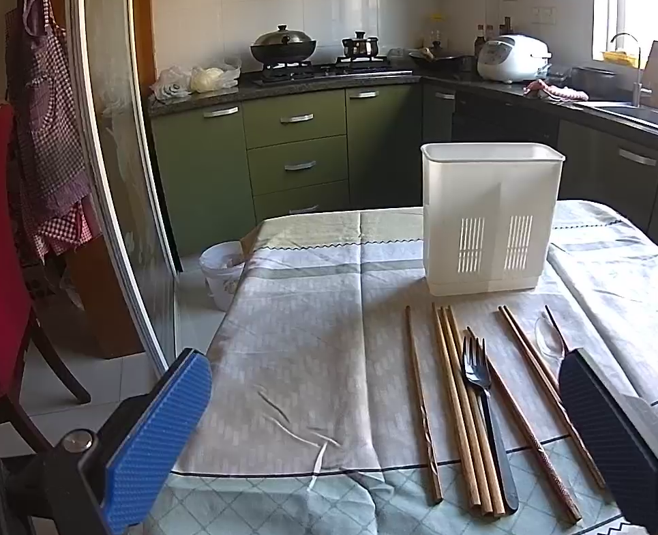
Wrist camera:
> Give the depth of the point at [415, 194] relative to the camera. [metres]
Around 2.15 metres.
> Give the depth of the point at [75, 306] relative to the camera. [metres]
Around 1.75 metres.
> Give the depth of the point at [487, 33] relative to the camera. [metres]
Around 1.90 metres.
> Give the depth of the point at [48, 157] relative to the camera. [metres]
Around 0.92 metres.
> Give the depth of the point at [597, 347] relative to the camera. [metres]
Around 0.35 metres.
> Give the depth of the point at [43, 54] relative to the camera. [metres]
Around 0.79 metres.
